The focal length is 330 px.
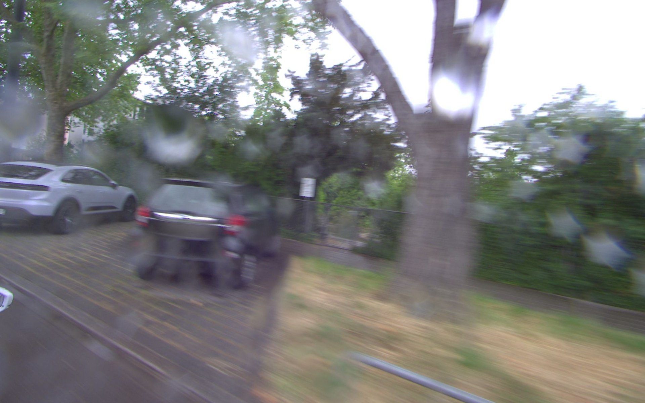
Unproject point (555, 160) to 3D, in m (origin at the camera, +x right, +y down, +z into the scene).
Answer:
(5.26, -1.10, 7.53)

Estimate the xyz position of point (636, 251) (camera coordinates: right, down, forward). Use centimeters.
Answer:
(595, 74, 632)

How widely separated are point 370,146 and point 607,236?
18.8 feet

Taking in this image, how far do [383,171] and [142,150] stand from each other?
11.5 metres

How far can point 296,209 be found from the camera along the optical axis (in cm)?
1151

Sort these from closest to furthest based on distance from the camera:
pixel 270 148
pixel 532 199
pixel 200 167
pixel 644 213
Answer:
pixel 644 213, pixel 532 199, pixel 270 148, pixel 200 167

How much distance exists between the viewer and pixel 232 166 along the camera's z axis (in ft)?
40.1

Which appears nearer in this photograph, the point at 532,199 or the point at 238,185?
the point at 532,199

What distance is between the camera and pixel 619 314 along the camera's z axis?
6.05m

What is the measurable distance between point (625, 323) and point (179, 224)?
712cm

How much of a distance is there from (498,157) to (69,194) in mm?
11643

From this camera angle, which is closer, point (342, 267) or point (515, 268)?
point (342, 267)

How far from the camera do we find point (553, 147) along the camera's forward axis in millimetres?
7164

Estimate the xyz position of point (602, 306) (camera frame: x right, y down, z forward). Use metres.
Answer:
(5.28, 1.75, 6.29)

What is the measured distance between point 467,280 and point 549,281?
4.19m

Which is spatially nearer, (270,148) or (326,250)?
(326,250)

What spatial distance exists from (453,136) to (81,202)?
8831mm

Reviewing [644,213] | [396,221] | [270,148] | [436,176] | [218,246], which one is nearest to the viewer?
[436,176]

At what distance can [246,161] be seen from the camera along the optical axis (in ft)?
42.6

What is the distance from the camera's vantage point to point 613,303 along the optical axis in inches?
253

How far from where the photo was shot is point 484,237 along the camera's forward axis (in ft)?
25.2

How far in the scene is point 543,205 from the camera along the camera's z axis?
24.1 ft

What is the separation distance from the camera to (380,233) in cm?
922
